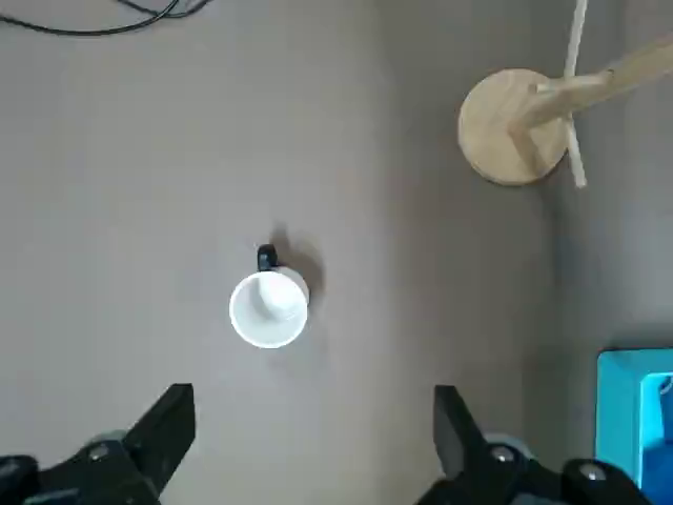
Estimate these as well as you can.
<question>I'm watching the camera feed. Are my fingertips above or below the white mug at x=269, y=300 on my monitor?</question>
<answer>Below.</answer>
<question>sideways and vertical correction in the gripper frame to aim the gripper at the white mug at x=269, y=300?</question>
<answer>Left 9.7 centimetres, down 6.3 centimetres.</answer>
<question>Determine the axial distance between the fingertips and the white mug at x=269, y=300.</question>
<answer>42.1 centimetres.</answer>
